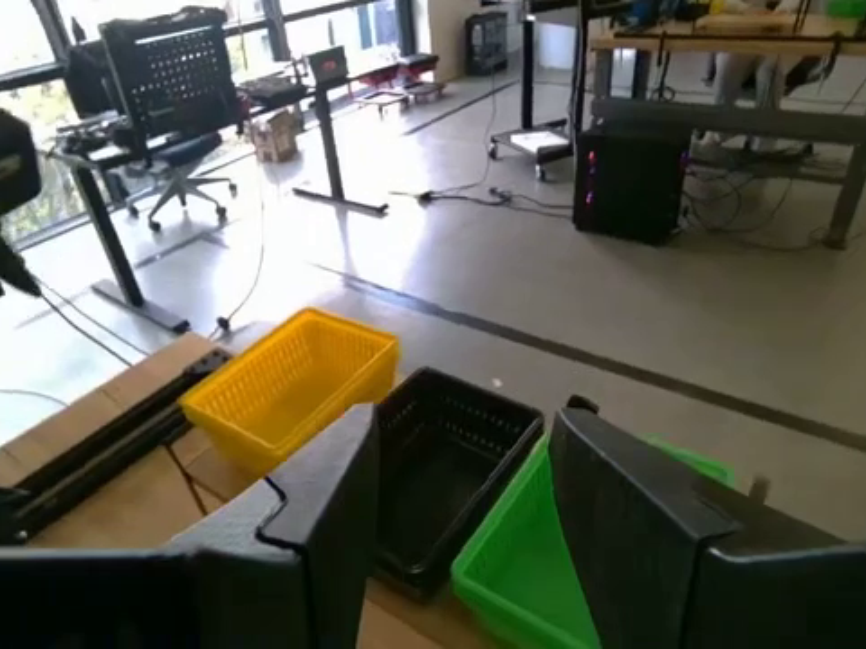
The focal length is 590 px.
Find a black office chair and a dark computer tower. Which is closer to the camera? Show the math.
Black office chair: at (177, 109), depth: about 231.6 cm
Dark computer tower: at (632, 181), depth: about 269.4 cm
Compare the depths: 231.6 < 269.4
Closer: black office chair
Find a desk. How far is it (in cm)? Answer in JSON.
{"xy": [782, 123], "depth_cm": 245.4}
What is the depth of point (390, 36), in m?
5.275
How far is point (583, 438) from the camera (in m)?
0.089
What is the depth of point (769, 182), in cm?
303.5
